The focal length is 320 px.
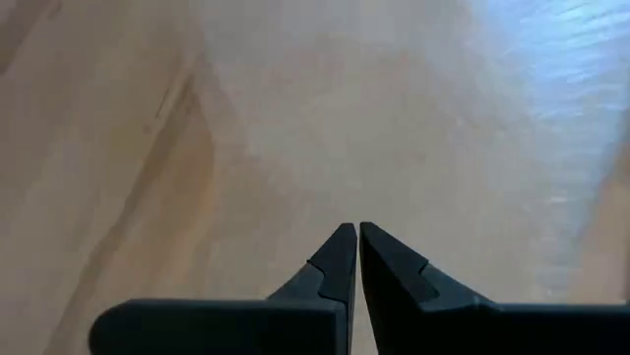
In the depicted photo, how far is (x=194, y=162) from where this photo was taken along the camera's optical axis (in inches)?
7.10

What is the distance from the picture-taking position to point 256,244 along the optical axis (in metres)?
0.179

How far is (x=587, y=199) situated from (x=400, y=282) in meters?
0.217

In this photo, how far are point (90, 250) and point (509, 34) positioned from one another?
292mm

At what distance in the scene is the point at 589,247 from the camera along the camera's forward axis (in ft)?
0.665

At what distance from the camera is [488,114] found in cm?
20.7

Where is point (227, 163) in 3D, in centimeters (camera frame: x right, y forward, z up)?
(-5.2, 18.3, 1.0)

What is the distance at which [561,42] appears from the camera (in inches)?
8.68

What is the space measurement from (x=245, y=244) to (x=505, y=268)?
15.7 centimetres

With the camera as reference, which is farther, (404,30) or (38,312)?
(404,30)

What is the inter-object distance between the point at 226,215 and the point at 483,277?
0.157m

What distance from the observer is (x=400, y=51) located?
0.673 feet

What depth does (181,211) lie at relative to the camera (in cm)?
17.6

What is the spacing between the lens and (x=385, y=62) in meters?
0.203

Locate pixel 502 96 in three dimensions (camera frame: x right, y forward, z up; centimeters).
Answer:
(12.2, 21.0, 5.6)

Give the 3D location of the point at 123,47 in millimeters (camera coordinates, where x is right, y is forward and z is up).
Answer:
(-114, 184, 78)

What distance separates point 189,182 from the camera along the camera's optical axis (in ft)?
0.586

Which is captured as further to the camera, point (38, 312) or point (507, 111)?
point (507, 111)

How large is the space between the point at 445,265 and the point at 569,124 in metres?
0.131

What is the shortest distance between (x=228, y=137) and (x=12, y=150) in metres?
0.114
